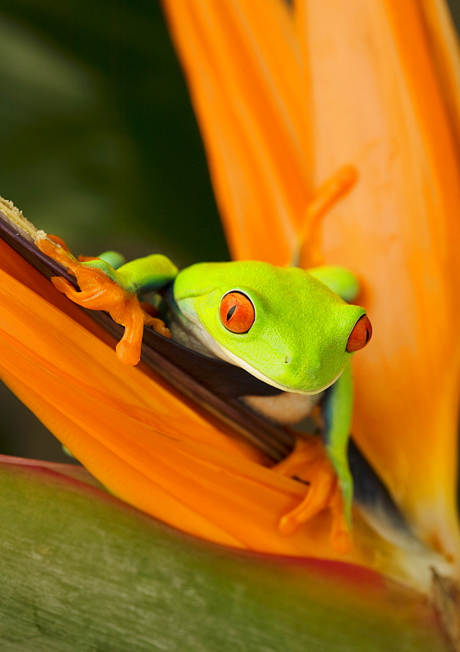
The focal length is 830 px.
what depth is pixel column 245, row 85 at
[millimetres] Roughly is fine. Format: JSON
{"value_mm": 154}
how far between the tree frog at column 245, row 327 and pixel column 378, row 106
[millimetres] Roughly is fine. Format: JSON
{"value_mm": 63}
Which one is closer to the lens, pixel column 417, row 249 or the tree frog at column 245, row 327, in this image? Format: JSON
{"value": "tree frog at column 245, row 327"}
